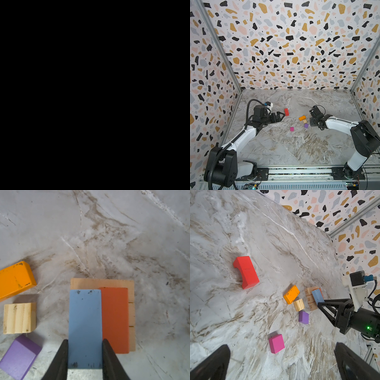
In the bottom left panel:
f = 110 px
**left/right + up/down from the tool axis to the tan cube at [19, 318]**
left: 7.0 cm, up: 0.4 cm

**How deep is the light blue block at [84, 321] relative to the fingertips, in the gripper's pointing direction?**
0.6 cm

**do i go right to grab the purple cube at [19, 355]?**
no

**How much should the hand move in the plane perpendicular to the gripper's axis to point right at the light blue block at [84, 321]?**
right: 0.1 cm, up: 2.0 cm

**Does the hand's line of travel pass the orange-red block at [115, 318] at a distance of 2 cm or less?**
no

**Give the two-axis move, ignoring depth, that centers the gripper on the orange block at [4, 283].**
left: 8.8 cm, up: 3.4 cm

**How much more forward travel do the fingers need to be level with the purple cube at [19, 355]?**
0.7 cm

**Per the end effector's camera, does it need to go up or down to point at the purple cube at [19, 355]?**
down

